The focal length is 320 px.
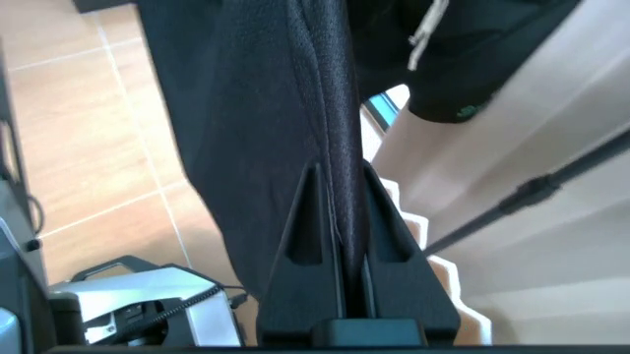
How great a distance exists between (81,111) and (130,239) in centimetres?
56.1

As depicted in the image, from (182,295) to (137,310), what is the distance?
11.2 centimetres

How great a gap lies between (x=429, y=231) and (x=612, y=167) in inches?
25.31

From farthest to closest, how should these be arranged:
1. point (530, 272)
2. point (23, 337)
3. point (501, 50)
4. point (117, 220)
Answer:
point (117, 220)
point (530, 272)
point (501, 50)
point (23, 337)

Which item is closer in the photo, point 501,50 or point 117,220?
point 501,50

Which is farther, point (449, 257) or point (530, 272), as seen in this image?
point (449, 257)

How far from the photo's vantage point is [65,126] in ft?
3.805

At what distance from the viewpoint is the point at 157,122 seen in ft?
4.011

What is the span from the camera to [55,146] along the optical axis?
1.123m

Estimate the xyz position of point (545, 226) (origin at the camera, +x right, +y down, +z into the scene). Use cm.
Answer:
(55.8, 12.2, 74.9)

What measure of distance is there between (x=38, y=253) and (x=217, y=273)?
2.551 feet

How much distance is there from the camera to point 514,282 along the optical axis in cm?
85.3

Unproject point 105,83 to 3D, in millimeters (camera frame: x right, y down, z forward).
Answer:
(-833, -375, 1265)

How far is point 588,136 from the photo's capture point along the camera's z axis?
55.4 cm

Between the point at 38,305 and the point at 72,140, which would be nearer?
the point at 38,305

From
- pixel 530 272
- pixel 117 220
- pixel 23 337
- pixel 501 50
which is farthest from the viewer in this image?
pixel 117 220

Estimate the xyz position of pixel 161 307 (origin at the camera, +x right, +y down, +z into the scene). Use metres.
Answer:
(-0.370, 0.324, 0.773)

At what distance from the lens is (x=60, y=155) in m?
1.111

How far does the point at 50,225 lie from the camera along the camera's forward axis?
3.318 ft

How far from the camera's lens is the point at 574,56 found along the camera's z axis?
1.775ft

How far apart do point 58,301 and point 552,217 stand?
2.970ft

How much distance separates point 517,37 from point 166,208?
1070 millimetres

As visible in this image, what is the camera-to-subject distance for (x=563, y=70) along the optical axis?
0.566m
